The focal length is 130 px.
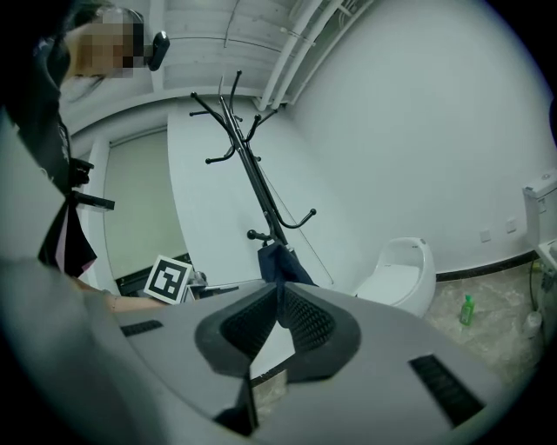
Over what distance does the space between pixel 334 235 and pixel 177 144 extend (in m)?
1.710

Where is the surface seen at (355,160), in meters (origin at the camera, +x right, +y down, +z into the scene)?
(0.770, -0.612, 1.159)

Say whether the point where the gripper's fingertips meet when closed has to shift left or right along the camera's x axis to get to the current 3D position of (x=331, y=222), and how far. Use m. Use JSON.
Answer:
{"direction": "right", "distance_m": 0.538}

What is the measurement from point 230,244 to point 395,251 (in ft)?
4.155

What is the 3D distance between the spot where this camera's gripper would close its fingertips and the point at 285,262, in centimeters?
19.8

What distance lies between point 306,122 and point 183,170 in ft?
4.994

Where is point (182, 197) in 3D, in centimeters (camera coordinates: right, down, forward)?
(-70.0, -16.5, 81.5)

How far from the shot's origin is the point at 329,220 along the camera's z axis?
1.299 metres

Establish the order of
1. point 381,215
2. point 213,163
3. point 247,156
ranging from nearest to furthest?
point 247,156 → point 213,163 → point 381,215

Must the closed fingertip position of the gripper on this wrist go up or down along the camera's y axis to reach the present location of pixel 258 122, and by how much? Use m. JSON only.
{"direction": "up", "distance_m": 0.364}

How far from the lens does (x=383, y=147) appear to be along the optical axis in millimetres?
896

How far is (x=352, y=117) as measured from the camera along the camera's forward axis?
1004 mm

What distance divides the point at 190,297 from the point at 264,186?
1.164 feet

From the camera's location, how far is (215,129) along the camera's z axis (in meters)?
1.067

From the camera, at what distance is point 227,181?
0.990 m

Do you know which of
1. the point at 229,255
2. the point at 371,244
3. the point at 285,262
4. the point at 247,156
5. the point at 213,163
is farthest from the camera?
the point at 371,244

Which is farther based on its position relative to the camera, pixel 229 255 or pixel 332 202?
pixel 332 202

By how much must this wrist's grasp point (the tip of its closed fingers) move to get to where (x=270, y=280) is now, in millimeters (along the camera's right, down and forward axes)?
(-13, 78, 167)

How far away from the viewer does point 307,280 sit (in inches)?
11.62

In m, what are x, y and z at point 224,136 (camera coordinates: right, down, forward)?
(-0.524, -0.806, 1.086)

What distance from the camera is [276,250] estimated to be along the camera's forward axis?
0.302m

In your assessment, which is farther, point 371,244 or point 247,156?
point 371,244

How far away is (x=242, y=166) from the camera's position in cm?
107.7

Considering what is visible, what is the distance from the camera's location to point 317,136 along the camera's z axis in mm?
1410

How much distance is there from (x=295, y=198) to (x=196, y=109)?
1487 mm

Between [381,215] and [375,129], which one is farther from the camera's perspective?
[381,215]

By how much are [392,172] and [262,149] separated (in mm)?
1237
